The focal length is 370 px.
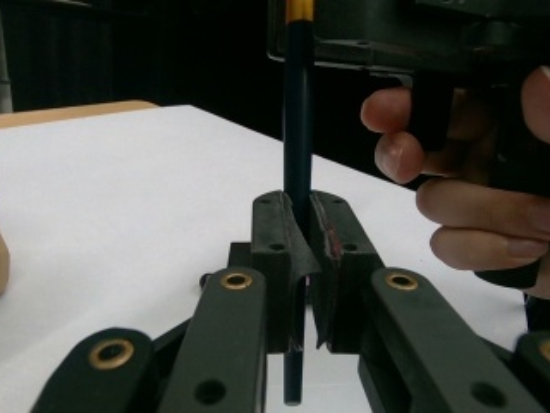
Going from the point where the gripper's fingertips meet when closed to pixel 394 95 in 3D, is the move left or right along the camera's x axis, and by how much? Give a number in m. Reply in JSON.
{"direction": "right", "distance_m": 0.044}

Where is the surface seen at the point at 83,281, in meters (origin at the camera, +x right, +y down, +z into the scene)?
(-0.114, 0.044, 0.216)

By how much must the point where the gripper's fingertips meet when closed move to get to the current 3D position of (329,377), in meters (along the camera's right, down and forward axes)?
(0.023, 0.083, 0.084)

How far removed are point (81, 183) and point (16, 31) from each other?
1.868m

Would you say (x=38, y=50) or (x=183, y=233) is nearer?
(x=183, y=233)

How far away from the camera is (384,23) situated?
0.090 m

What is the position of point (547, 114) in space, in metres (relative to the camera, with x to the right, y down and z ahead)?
(0.086, -0.029, 0.120)

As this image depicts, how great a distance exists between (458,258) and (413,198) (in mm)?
310

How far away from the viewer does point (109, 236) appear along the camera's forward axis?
0.258m

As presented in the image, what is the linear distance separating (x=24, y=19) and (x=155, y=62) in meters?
0.848

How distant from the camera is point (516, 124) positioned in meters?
0.145

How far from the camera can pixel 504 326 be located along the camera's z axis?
27.4 cm

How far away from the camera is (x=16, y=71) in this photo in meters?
1.726

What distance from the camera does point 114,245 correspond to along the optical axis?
0.250m

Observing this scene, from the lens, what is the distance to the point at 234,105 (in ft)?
4.528

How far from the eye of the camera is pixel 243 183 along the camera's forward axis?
388mm

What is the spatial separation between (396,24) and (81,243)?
0.232 meters

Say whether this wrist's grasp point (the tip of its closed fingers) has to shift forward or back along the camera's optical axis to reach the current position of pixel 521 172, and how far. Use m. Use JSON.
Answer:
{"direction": "forward", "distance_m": 0.037}

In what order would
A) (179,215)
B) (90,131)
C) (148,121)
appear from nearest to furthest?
1. (179,215)
2. (90,131)
3. (148,121)

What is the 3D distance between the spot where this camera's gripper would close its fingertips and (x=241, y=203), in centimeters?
23.5

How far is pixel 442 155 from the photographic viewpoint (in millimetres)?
177

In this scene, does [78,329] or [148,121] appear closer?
[78,329]

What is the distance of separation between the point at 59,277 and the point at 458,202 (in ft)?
0.702

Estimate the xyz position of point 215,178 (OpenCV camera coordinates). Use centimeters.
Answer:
(-6.2, -2.9, 38.4)

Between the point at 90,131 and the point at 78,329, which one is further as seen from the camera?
the point at 90,131

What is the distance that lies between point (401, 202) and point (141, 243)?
0.299 metres

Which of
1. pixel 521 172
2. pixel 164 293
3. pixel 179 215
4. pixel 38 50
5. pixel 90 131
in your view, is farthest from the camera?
pixel 38 50
